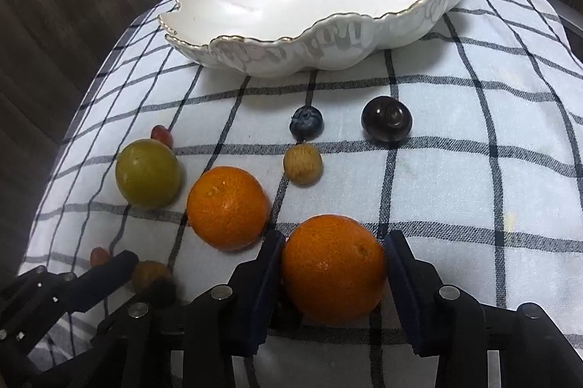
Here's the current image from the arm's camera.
1. Suppose a light puff of air blows the blueberry slightly toward the camera's left. Do the blueberry and the yellow-green round fruit seen at 148,173 end up further apart or closer together?
closer together
2. To pass between the blueberry and the yellow-green round fruit seen at 148,173 without going around either, which side of the yellow-green round fruit seen at 148,173 should the fingers skim past, left or right?
right
